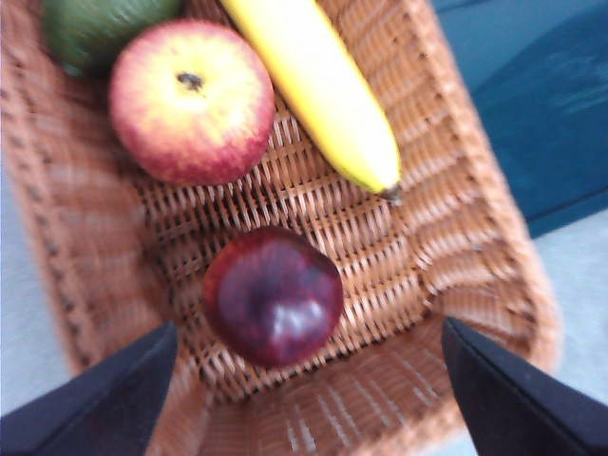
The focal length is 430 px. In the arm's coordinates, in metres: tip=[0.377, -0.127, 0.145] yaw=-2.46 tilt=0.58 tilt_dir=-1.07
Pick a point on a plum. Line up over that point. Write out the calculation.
Plum: pixel (273, 295)
Going straight down, the gripper lands at: (300, 329)
Gap right in the image ≈ -0.011 m
Gap up in the image ≈ 0.012 m
Image right, in the arm's axes = (cos(yaw), sin(yaw)) = (cos(-2.46), sin(-2.46)) = (-0.777, -0.630)
Image up, in the arm's axes = (-sin(yaw), cos(yaw)) = (0.630, -0.777)
Move = gap right × image right + gap up × image up = -0.011 × (-0.777, -0.630) + 0.012 × (0.630, -0.777) = (0.016, -0.002) m
Goal = tip + move = (0.377, -0.127) + (0.016, -0.002) = (0.393, -0.129) m
Distance to move = √(0.016² + (-0.002)²) = 0.016 m
Lined up before the move (within 0.02 m)? 0.016 < 0.02, so yes
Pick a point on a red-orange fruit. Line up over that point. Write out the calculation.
Red-orange fruit: pixel (191, 101)
Going straight down, the gripper lands at: (300, 329)
Gap right in the image ≈ -0.043 m
Gap up in the image ≈ 0.089 m
Image right, in the arm's axes = (cos(yaw), sin(yaw)) = (cos(-2.46), sin(-2.46)) = (-0.777, -0.630)
Image up, in the arm's axes = (-sin(yaw), cos(yaw)) = (0.630, -0.777)
Move = gap right × image right + gap up × image up = -0.043 × (-0.777, -0.630) + 0.089 × (0.630, -0.777) = (0.089, -0.042) m
Goal = tip + move = (0.377, -0.127) + (0.089, -0.042) = (0.466, -0.169) m
Distance to move = √(0.089² + (-0.042)²) = 0.098 m
Lined up before the move (within 0.02 m)? 0.098 ≥ 0.02, so no
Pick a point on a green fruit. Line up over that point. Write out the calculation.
Green fruit: pixel (100, 27)
Going straight down, the gripper lands at: (300, 329)
Gap right in the image ≈ -0.088 m
Gap up in the image ≈ 0.132 m
Image right, in the arm's axes = (cos(yaw), sin(yaw)) = (cos(-2.46), sin(-2.46)) = (-0.777, -0.630)
Image up, in the arm's axes = (-sin(yaw), cos(yaw)) = (0.630, -0.777)
Move = gap right × image right + gap up × image up = -0.088 × (-0.777, -0.630) + 0.132 × (0.630, -0.777) = (0.152, -0.047) m
Goal = tip + move = (0.377, -0.127) + (0.152, -0.047) = (0.529, -0.174) m
Distance to move = √(0.152² + (-0.047)²) = 0.159 m
Lined up before the move (within 0.02 m)? 0.159 ≥ 0.02, so no
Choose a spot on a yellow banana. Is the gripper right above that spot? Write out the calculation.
Yellow banana: pixel (318, 85)
Going straight down, the gripper lands at: (300, 329)
Gap right in the image ≈ 0.011 m
Gap up in the image ≈ 0.115 m
Image right, in the arm's axes = (cos(yaw), sin(yaw)) = (cos(-2.46), sin(-2.46)) = (-0.777, -0.630)
Image up, in the arm's axes = (-sin(yaw), cos(yaw)) = (0.630, -0.777)
Move = gap right × image right + gap up × image up = 0.011 × (-0.777, -0.630) + 0.115 × (0.630, -0.777) = (0.064, -0.096) m
Goal = tip + move = (0.377, -0.127) + (0.064, -0.096) = (0.441, -0.223) m
Distance to move = √(0.064² + (-0.096)²) = 0.115 m
Lined up (within 0.02 m)? 0.115 ≥ 0.02, so no
